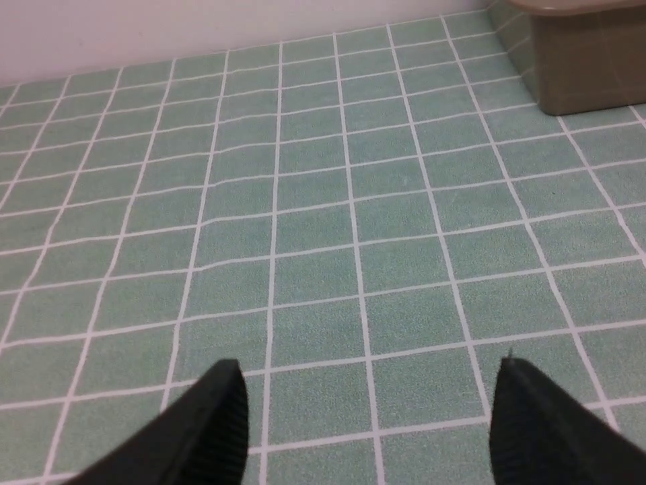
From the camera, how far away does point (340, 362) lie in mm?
287

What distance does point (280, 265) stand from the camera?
343 millimetres

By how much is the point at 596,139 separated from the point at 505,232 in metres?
0.105

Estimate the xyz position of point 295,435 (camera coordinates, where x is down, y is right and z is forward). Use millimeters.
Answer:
(84, -12, 263)

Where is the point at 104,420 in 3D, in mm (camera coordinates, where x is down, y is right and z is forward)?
(82, -100, 286)

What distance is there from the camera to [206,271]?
1.145ft

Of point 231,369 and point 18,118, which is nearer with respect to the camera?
point 231,369

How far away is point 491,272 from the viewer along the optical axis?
1.024ft

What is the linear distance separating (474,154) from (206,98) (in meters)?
0.230

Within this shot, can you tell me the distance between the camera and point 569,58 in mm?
361

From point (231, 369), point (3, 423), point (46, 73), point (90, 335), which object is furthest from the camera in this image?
point (46, 73)

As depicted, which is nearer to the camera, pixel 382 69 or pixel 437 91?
pixel 437 91

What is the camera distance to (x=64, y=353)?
1.053ft

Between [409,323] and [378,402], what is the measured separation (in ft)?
0.151

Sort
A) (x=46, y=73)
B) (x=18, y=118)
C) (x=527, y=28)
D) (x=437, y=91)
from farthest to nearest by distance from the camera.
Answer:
(x=46, y=73) → (x=18, y=118) → (x=437, y=91) → (x=527, y=28)

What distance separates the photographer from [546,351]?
0.272 meters

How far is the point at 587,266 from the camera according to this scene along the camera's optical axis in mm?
304

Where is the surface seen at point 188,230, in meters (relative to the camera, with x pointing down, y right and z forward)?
(-0.008, -0.082, 0.379)

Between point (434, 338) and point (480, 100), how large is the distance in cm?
21.7

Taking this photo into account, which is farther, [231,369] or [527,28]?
[527,28]

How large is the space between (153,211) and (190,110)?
0.124 meters

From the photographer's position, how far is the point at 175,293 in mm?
340

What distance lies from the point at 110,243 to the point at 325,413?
0.620ft
